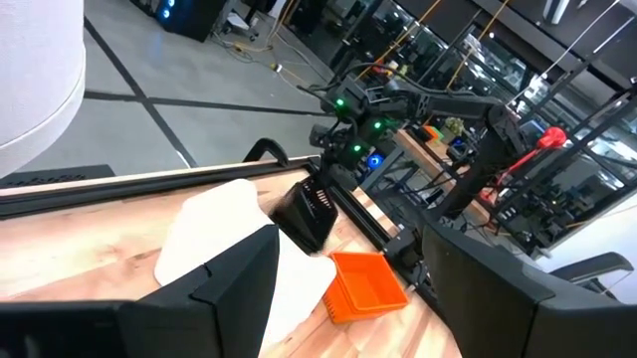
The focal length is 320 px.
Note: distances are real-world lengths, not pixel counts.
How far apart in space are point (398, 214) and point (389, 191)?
0.326m

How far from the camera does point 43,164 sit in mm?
1410

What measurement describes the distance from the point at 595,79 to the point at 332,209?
13.954 feet

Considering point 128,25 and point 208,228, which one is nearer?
point 208,228

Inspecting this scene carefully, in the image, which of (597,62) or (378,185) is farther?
(597,62)

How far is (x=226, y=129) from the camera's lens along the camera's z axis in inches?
101.14

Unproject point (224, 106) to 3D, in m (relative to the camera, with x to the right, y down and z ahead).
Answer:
(-0.850, -0.660, 2.812)

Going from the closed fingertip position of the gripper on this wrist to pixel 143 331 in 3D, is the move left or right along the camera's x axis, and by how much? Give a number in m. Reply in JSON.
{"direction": "left", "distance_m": 0.032}

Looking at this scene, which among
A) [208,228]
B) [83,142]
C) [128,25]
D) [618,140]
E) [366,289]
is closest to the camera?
[208,228]

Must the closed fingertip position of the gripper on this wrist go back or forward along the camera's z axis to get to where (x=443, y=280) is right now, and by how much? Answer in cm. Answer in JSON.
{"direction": "back", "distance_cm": 1.8}

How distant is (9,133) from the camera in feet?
0.397

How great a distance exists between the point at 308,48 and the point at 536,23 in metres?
3.117

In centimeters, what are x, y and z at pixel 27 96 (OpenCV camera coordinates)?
(-11.6, -3.4, 12.6)

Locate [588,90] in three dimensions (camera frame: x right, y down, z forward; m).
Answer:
(2.966, -1.016, 3.542)

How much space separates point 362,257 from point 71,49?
1.946 ft

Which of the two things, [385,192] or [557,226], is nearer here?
[557,226]

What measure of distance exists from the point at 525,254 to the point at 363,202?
1713 millimetres

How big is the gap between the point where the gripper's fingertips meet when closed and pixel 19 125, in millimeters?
136

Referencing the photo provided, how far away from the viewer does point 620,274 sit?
2.130 meters

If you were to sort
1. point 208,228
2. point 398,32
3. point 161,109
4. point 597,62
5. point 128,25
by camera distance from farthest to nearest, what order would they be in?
point 398,32 > point 597,62 > point 128,25 > point 161,109 > point 208,228

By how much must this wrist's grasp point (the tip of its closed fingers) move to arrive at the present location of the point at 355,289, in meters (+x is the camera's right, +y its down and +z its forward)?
(0.058, 0.195, 0.533)

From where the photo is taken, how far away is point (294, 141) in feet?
10.457

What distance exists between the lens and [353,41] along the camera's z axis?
474.8 centimetres

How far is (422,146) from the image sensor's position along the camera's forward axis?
2250mm

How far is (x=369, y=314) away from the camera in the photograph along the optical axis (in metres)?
0.558

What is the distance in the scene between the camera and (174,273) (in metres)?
0.396

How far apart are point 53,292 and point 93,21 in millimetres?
2969
